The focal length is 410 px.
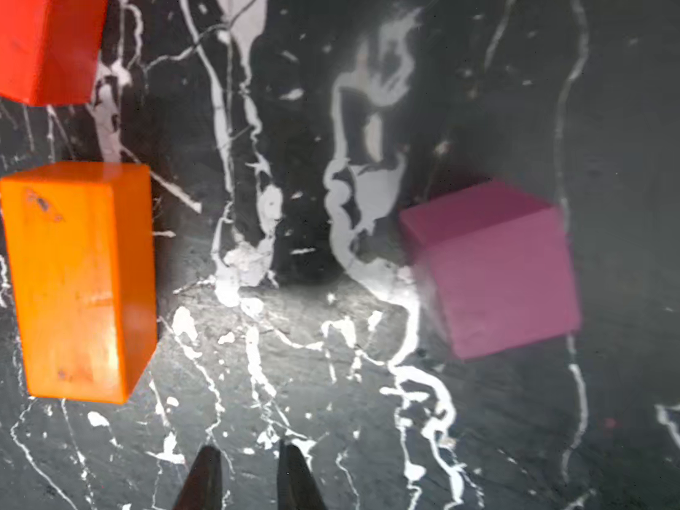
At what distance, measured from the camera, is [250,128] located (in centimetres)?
11.6

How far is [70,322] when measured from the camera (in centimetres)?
10.1

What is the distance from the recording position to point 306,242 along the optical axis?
130 mm

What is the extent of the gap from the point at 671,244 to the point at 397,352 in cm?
8.2

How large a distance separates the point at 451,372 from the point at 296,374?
2.01 inches

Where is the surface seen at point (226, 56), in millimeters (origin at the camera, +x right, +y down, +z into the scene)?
(-32, -52, 109)

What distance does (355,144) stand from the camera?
0.121m

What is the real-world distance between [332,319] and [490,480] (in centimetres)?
8.1

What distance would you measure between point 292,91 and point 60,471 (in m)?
0.162

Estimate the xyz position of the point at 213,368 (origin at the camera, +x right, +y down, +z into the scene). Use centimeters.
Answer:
(-4.5, 3.7, 14.1)

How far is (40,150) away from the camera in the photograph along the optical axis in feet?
0.366

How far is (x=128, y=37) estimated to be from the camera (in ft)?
0.343

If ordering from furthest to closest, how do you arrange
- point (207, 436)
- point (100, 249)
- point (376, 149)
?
1. point (207, 436)
2. point (376, 149)
3. point (100, 249)

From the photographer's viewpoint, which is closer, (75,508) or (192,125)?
(192,125)

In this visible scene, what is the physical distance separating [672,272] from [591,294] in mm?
22

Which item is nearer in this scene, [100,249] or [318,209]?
[100,249]

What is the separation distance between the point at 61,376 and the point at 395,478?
0.120 m

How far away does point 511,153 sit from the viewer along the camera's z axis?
0.127m

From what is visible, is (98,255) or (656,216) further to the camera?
(656,216)

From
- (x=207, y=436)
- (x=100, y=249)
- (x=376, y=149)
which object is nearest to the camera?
(x=100, y=249)

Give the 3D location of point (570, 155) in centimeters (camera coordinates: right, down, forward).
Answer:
(6.2, -2.6, 12.9)

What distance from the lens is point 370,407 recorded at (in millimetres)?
151

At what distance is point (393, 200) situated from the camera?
0.420 feet
